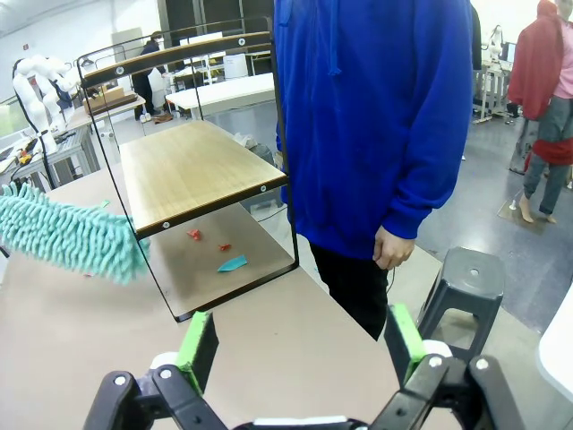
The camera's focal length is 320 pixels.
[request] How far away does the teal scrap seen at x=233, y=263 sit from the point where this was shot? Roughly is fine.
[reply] Roughly 528mm.
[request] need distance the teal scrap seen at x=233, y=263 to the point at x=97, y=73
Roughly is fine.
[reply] Roughly 361mm.
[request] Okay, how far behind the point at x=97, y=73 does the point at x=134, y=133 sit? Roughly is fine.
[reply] Roughly 3674mm.
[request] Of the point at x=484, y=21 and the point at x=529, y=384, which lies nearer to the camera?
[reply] The point at x=529, y=384.
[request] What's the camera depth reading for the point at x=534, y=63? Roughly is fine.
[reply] Roughly 1320mm.
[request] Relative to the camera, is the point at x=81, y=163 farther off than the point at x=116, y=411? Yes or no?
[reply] Yes.
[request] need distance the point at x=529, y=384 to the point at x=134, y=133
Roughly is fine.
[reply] Roughly 4672mm.
